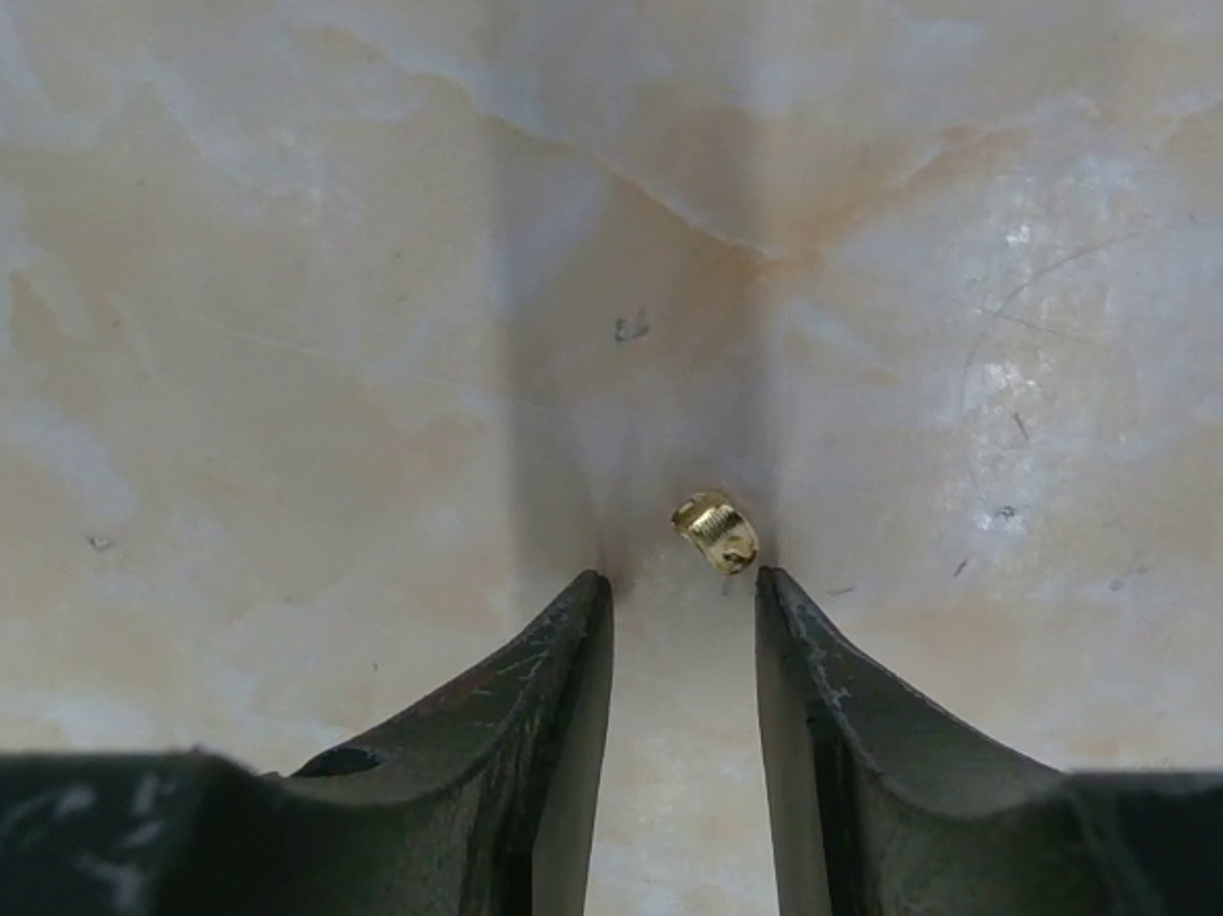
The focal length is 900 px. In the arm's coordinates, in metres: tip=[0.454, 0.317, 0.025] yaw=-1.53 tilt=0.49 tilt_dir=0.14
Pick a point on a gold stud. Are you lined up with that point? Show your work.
Gold stud: pixel (708, 518)
Spot straight below the gripper: (682, 581)
Gap right in the picture ≈ 0.004 m
Gap up in the picture ≈ 0.012 m
Picture right, in the arm's axes = (cos(yaw), sin(yaw)) = (cos(-1.53), sin(-1.53)) = (0.041, -0.999)
Picture up, in the arm's axes = (-sin(yaw), cos(yaw)) = (0.999, 0.041)
Move = gap right × picture right + gap up × picture up = 0.004 × (0.041, -0.999) + 0.012 × (0.999, 0.041) = (0.012, -0.004) m
New position = tip + move = (0.454, 0.317) + (0.012, -0.004) = (0.466, 0.313) m
Distance to move = √(0.012² + (-0.004)²) = 0.013 m
Lined up (within 0.02 m)? 0.013 < 0.02, so yes
